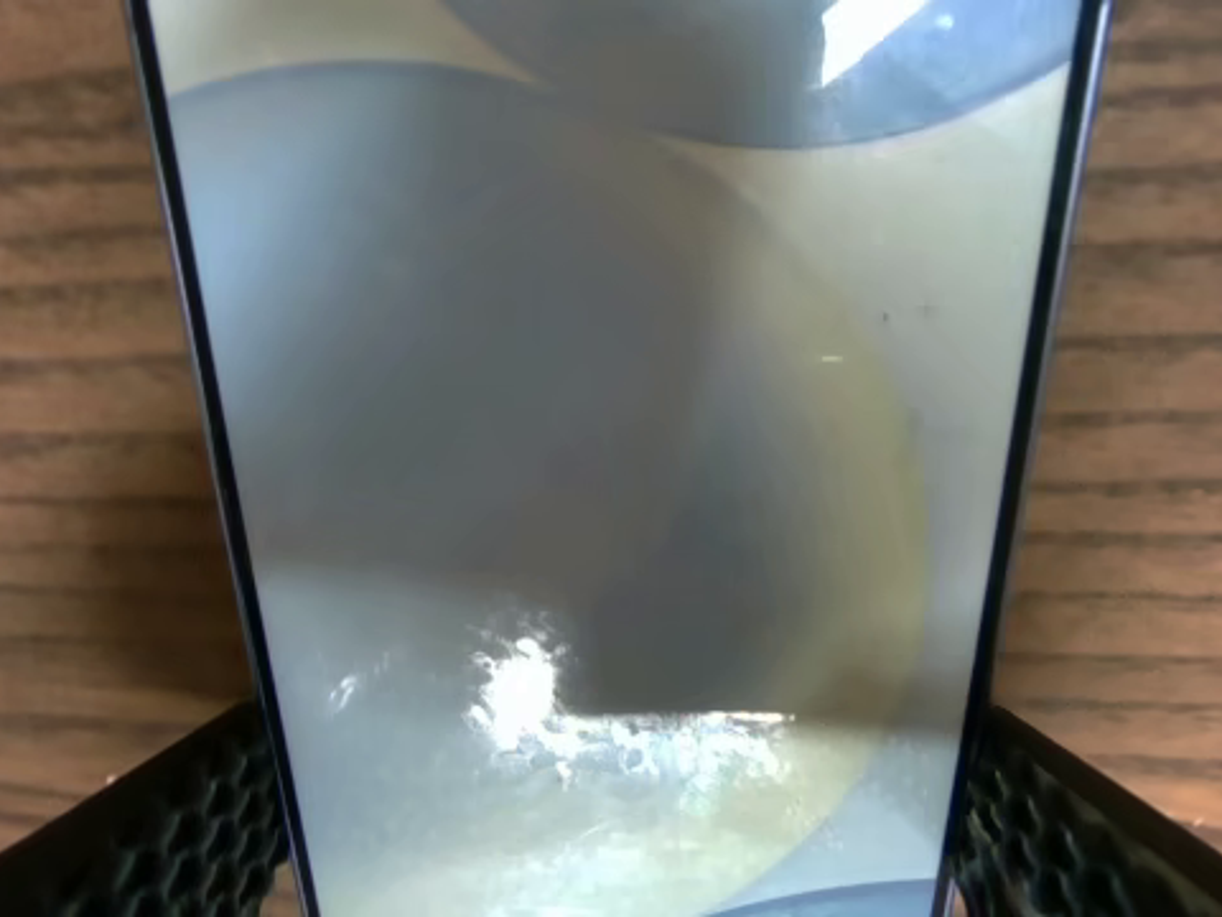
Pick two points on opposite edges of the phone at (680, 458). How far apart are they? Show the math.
True size ≈ 7.9 cm
Opposite edges: (212, 458), (1027, 458)
Apparent size = 1027 − 212 = 815 px
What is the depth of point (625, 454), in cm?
7.8
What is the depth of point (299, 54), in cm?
6.8
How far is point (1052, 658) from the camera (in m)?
0.092
